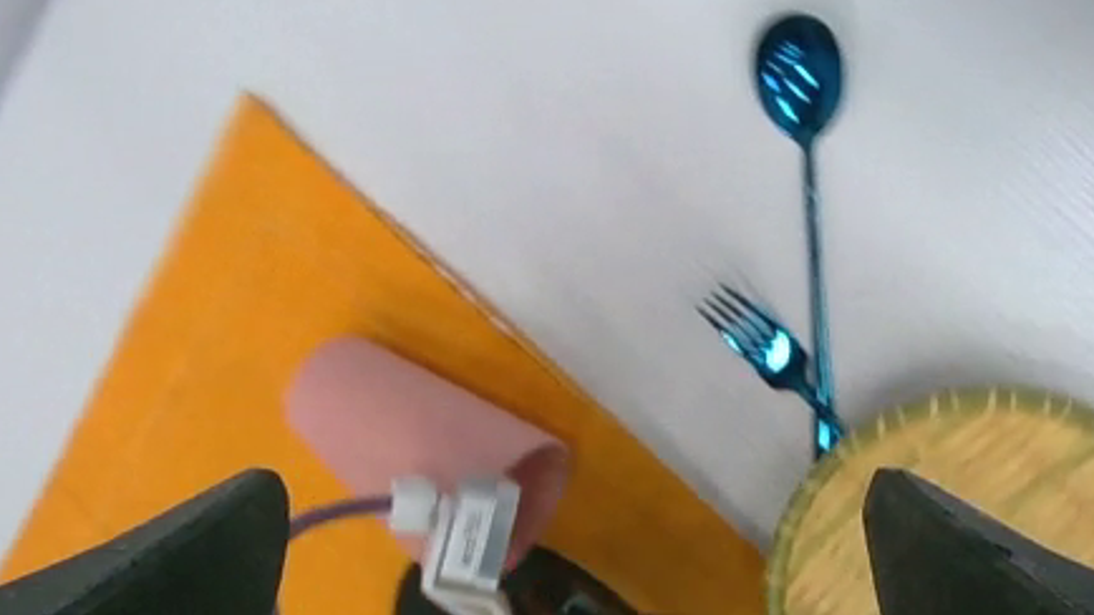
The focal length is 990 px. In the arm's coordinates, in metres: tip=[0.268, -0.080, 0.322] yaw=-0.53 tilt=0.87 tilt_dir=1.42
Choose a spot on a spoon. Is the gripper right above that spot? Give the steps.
Spoon: pixel (812, 225)
Where the gripper would land: (867, 338)
Gap right in the image ≈ -0.024 m
Gap up in the image ≈ 0.049 m
Image right, in the arm's axes = (cos(yaw), sin(yaw)) = (cos(-0.53), sin(-0.53)) = (0.863, -0.506)
Image up, in the arm's axes = (-sin(yaw), cos(yaw)) = (0.506, 0.863)
Move = gap right × image right + gap up × image up = -0.024 × (0.863, -0.506) + 0.049 × (0.506, 0.863) = (0.004, 0.054) m
New position = tip + move = (0.268, -0.080) + (0.004, 0.054) = (0.272, -0.026) m
Distance to move = √(0.004² + 0.054²) = 0.054 m
Lined up (within 0.02 m)? 0.054 ≥ 0.02, so no
